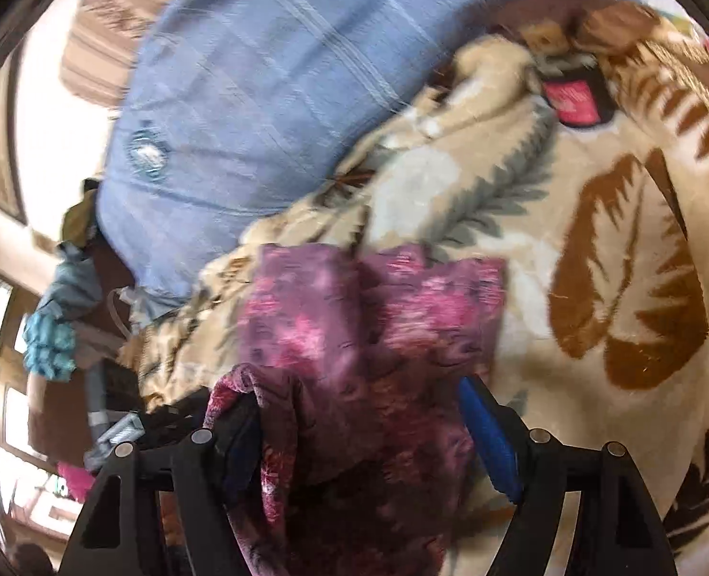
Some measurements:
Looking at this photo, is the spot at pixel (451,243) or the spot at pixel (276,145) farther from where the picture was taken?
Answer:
spot at pixel (276,145)
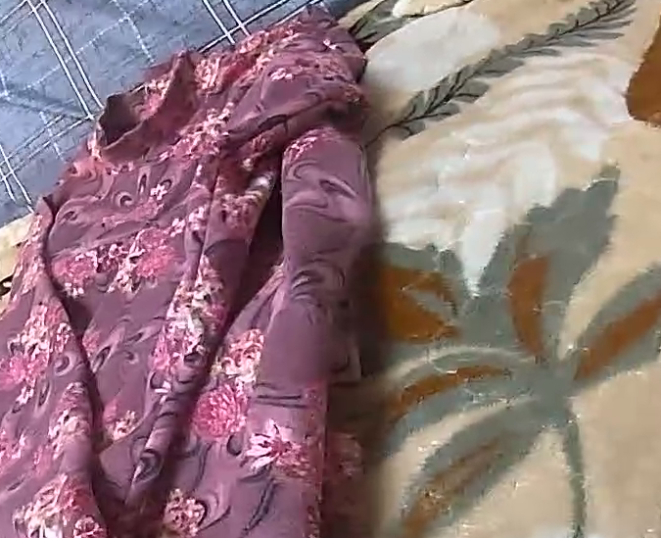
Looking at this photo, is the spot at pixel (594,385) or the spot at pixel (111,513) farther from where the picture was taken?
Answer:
spot at pixel (111,513)
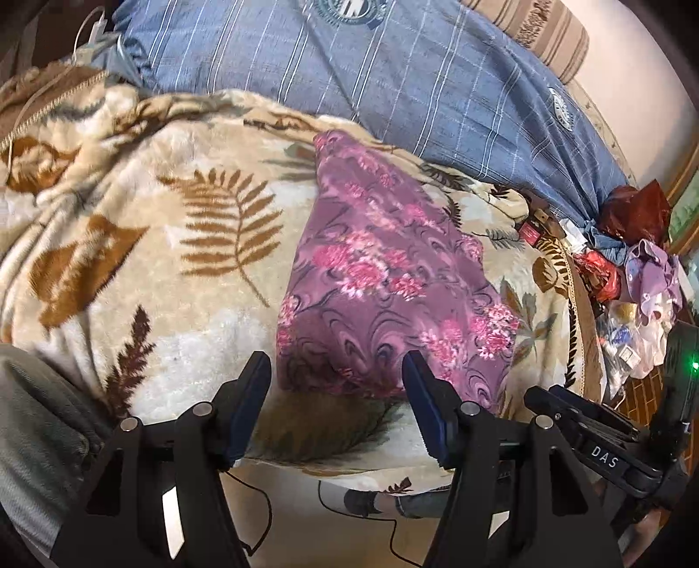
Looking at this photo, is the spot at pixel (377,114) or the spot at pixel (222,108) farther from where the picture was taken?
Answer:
spot at pixel (377,114)
